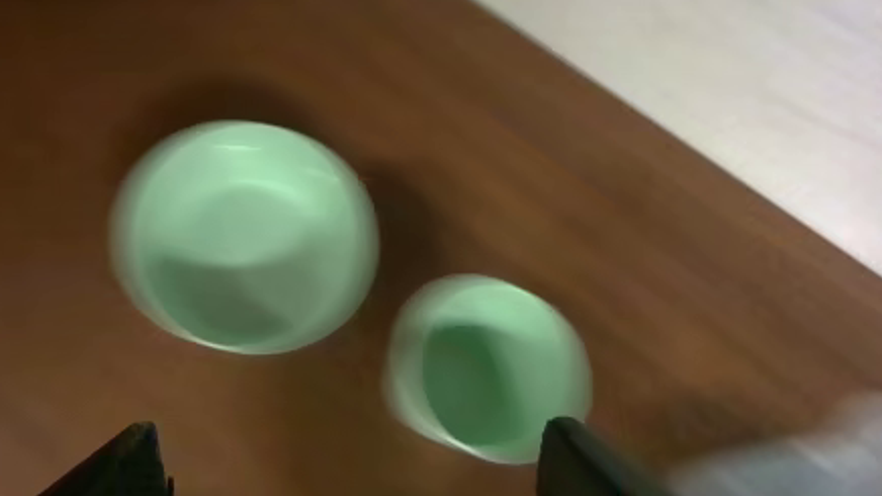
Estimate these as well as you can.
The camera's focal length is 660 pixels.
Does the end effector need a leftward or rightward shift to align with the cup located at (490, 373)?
right
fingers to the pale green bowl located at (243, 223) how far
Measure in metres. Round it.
0.28 m
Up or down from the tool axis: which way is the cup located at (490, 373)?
down
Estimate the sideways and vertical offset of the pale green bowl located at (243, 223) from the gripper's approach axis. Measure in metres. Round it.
0.06 m left, 0.09 m down
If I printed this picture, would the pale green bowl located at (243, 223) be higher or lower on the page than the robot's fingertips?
higher
